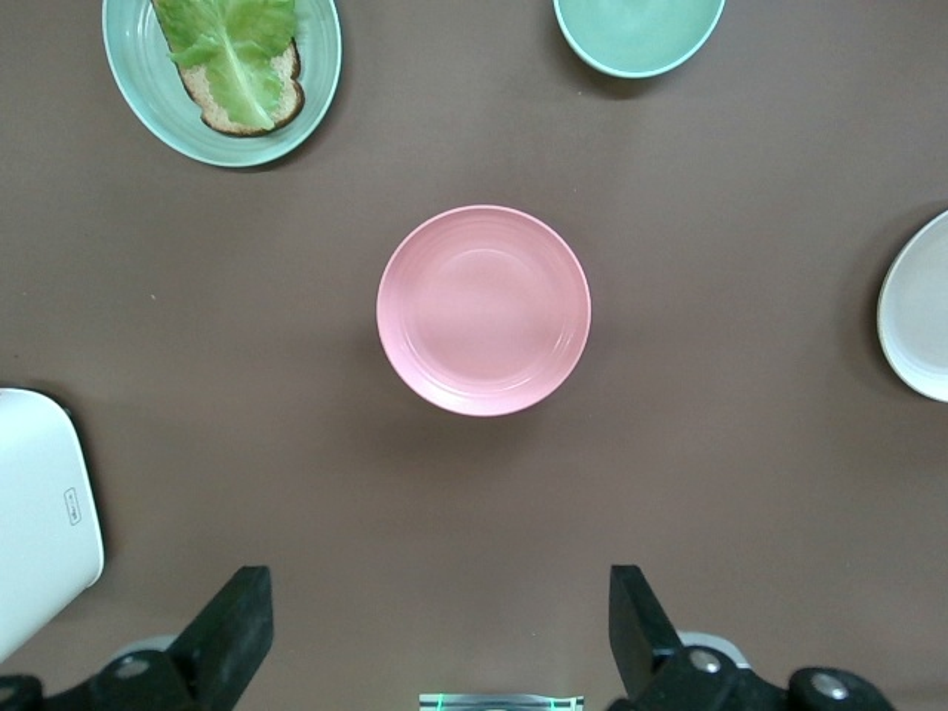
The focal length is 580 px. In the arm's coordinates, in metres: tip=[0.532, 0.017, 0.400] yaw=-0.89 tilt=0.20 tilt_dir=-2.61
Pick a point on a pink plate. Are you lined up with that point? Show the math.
Pink plate: at (482, 314)
Going straight down, the gripper lands at: (479, 307)
Error right in the picture: about 0.003 m
Error up in the picture: about -0.008 m
Picture right, in the arm's axes = (cos(yaw), sin(yaw)) = (cos(-0.89), sin(-0.89)) = (0.629, -0.777)
Picture up, in the arm's axes = (-sin(yaw), cos(yaw)) = (0.777, 0.629)
Move = error right * picture right + error up * picture up = 0.003 * (0.629, -0.777) + (-0.008) * (0.777, 0.629) = (-0.004, -0.007) m
Goal = tip + move = (0.532, 0.017) + (-0.004, -0.007) = (0.528, 0.010) m
Distance to move = sqrt((-0.004)^2 + (-0.007)^2) = 0.008 m
Lined up (within 0.02 m)? 0.008 < 0.02, so yes
